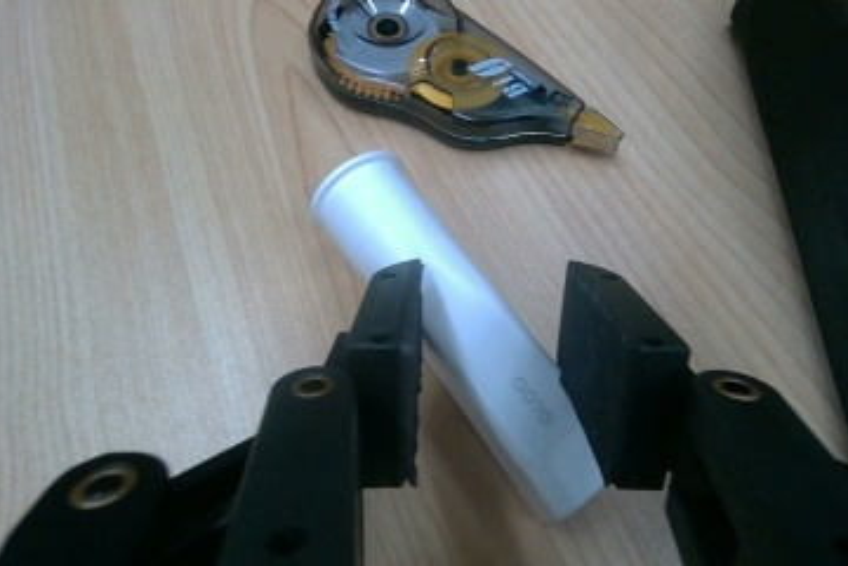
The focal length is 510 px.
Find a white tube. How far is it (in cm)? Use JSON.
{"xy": [375, 215], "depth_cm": 10.0}
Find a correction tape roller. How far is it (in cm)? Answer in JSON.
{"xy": [413, 64], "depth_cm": 15.3}
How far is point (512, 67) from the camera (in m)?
0.15
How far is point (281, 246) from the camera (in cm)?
13.9
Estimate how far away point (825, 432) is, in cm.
12.1
